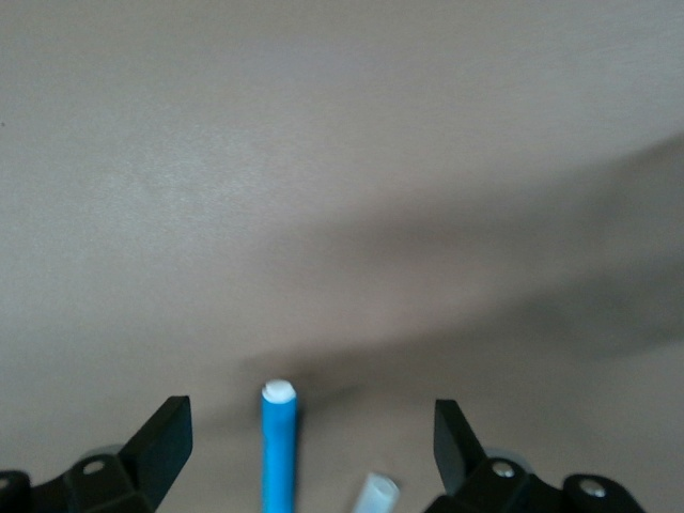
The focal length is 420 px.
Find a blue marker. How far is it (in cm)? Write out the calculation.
Position in the image: (279, 395)
Opposite edges: (263, 446), (294, 446)
Size in the image = 294 − 263 = 31 px
Physical size ≈ 1.5 cm
Distance = focal length × physical size / size in the image = 420 × 1.5 / 31 = 20.3 cm
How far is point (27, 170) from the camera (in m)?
0.193
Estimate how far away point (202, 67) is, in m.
0.184
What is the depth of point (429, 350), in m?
0.199
